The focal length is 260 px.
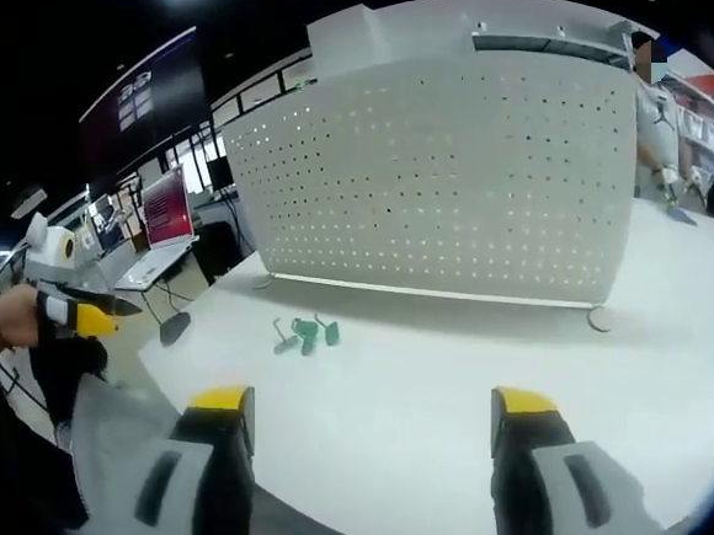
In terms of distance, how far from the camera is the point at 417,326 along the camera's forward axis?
38.1 centimetres

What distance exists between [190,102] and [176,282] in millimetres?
3044

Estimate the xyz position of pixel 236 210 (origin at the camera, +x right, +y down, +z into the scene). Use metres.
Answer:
(-1.244, -0.584, 2.452)

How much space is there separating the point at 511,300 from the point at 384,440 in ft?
0.953

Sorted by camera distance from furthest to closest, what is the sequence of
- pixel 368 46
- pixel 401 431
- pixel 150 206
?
pixel 368 46
pixel 150 206
pixel 401 431

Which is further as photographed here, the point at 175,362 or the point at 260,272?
the point at 260,272

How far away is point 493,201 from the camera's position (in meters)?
0.306

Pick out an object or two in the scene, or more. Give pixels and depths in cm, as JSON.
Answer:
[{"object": "upright perforated plate", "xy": [452, 176], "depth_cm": 31.6}]

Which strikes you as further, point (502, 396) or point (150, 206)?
point (150, 206)

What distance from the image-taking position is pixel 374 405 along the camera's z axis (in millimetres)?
279

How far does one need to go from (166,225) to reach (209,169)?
7.200 ft

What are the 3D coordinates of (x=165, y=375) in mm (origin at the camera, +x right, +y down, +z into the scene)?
(-375, 207, 372)

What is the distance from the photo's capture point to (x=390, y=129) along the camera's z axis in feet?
1.041

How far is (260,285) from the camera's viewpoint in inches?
23.50

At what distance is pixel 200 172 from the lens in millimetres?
4844

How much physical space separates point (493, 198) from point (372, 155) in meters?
0.179

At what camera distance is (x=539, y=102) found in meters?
0.206

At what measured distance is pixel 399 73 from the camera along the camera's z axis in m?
0.266
